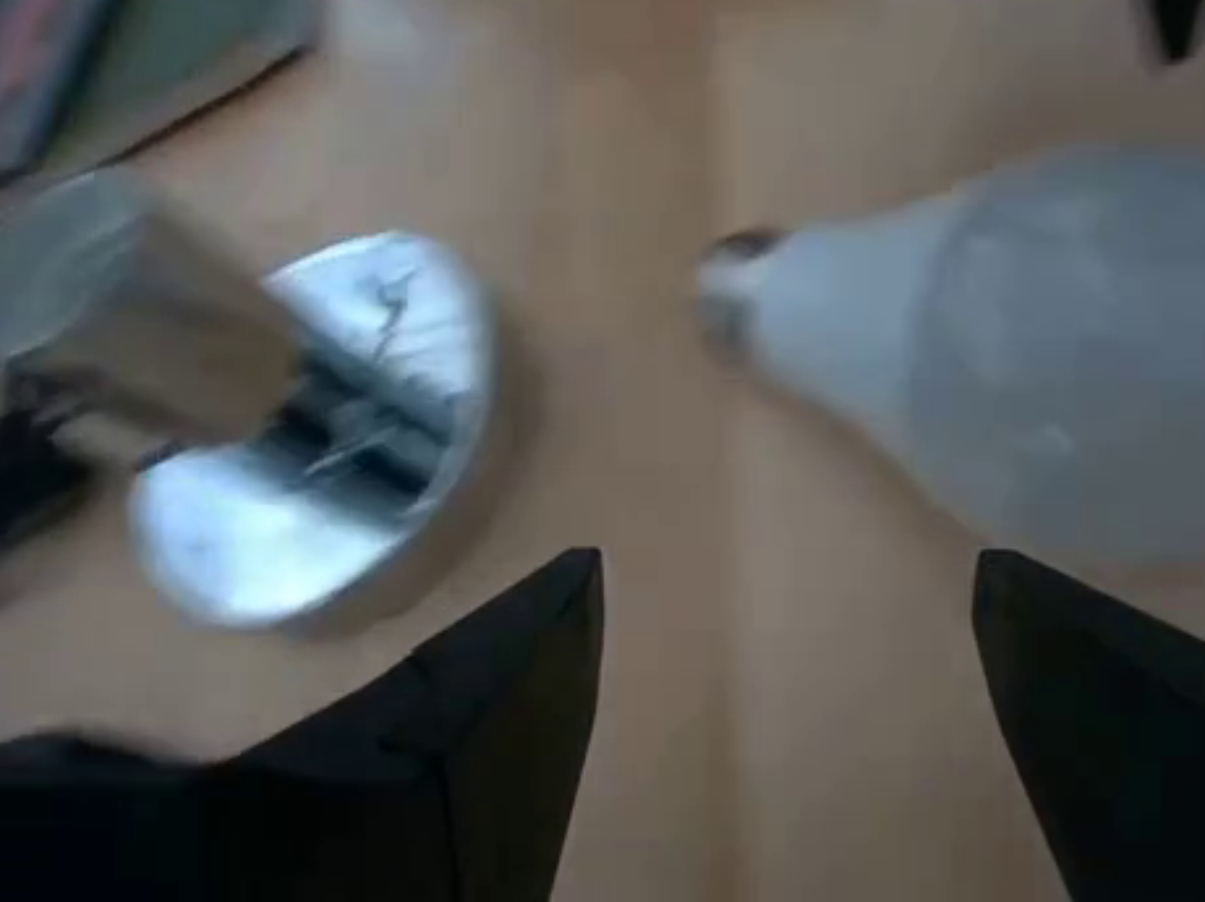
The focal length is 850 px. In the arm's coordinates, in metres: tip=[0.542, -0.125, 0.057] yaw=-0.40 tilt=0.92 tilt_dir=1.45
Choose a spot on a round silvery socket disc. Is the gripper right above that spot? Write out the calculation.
Round silvery socket disc: at (325, 432)
Spot straight below the gripper: (867, 683)
Offset right in the image ≈ -0.106 m
Offset up in the image ≈ 0.052 m
Image right, in the arm's axes = (cos(yaw), sin(yaw)) = (cos(-0.40), sin(-0.40)) = (0.921, -0.389)
Image up, in the arm's axes = (-sin(yaw), cos(yaw)) = (0.389, 0.921)
Move = offset right × image right + offset up × image up = -0.106 × (0.921, -0.389) + 0.052 × (0.389, 0.921) = (-0.077, 0.089) m
Goal = tip + move = (0.542, -0.125) + (-0.077, 0.089) = (0.465, -0.036) m
Distance to move = √((-0.077)² + 0.089²) = 0.118 m
Lined up (within 0.02 m)? 0.118 ≥ 0.02, so no
